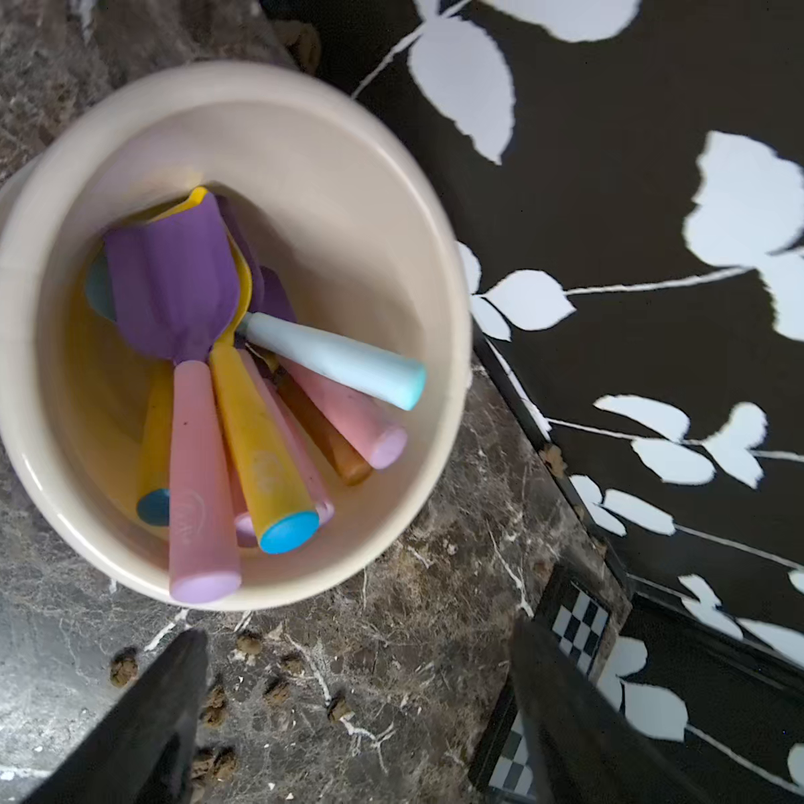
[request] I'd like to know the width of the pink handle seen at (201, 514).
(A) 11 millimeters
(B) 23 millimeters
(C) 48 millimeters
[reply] B
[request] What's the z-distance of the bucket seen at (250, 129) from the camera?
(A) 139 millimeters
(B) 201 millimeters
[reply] B
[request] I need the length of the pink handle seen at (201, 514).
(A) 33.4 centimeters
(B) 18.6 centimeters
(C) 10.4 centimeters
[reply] C
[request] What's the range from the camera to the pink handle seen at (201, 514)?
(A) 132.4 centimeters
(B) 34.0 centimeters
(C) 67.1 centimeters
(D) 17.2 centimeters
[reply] D
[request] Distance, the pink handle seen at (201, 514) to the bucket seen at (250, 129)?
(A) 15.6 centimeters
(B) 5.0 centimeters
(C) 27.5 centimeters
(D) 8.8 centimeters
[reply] A
